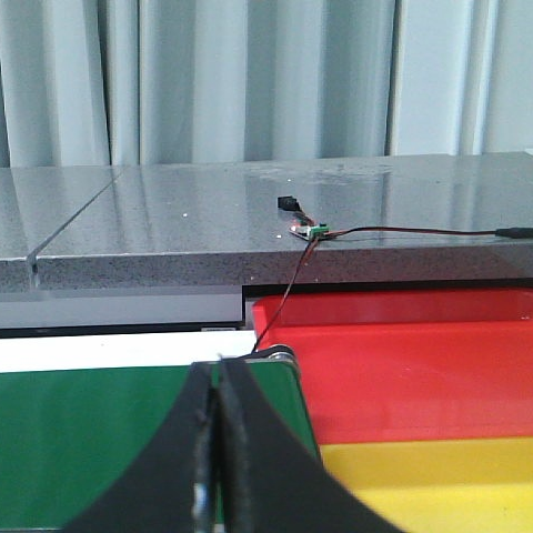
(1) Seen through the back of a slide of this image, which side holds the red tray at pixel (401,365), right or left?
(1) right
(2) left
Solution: (2) left
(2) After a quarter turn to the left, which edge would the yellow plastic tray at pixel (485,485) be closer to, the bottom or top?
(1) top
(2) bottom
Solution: (1) top
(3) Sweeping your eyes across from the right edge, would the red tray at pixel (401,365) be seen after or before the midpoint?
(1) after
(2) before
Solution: (2) before
